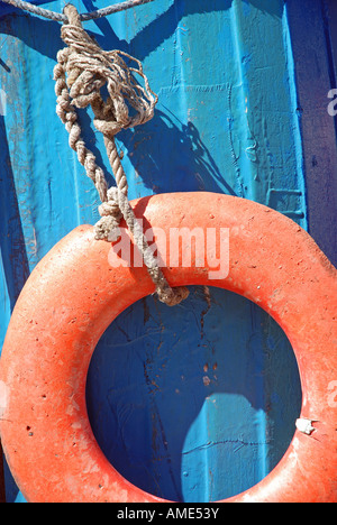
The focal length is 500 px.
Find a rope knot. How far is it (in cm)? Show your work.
Location: (107, 74)
Edges: (64, 8), (137, 125)
Span in the image = sqrt((137 - 64)^2 + (125 - 8)^2) = 138 px
True span: about 28.1 cm
Distance = focal length * true span / span in the image = 500 * 28.1 / 138 = 101.8 cm
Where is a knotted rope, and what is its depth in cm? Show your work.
Location: (110, 121)
Edges: (74, 7), (162, 301)
Span in the image = sqrt((162 - 74)^2 + (301 - 7)^2) = 307 px
True span: about 62.7 cm
Distance = focal length * true span / span in the image = 500 * 62.7 / 307 = 102.1 cm
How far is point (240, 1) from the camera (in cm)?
115.3
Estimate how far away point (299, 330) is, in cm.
104.7
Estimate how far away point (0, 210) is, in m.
1.213
